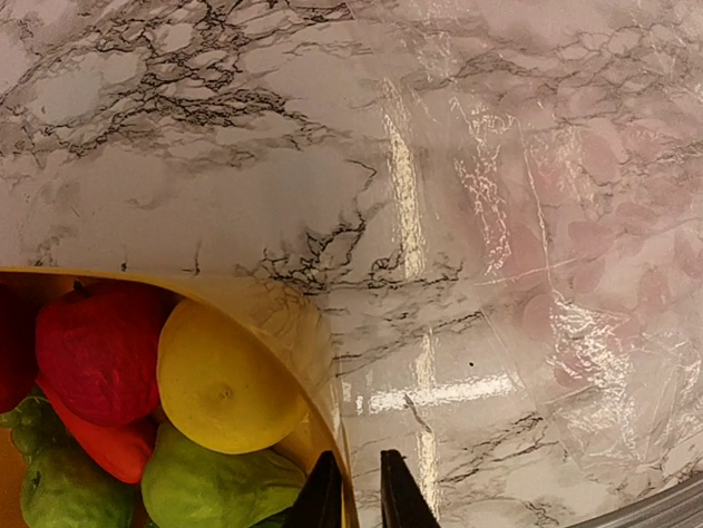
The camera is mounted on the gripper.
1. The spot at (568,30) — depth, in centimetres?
That's 17.5 cm.
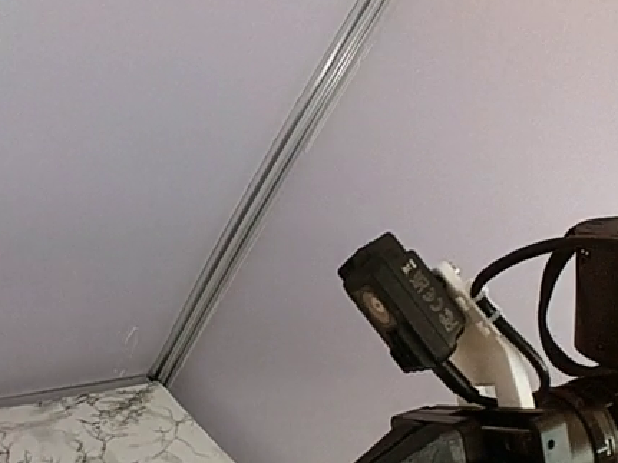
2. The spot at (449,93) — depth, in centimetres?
That's 63.1 cm.
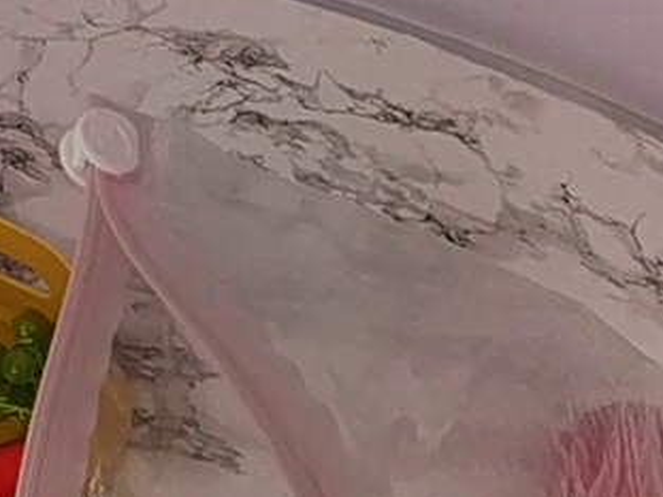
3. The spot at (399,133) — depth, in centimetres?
That's 47.8 cm.
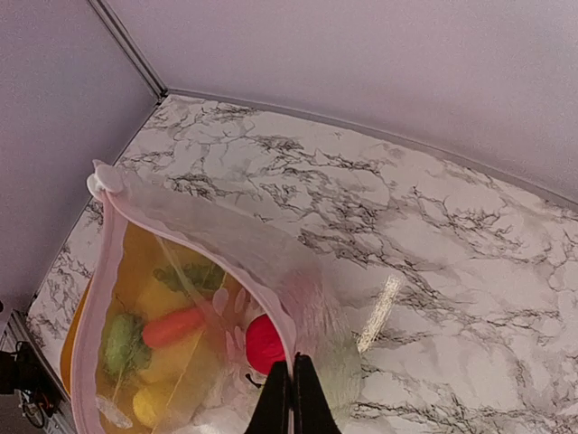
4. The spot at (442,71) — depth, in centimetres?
That's 35.9 cm.
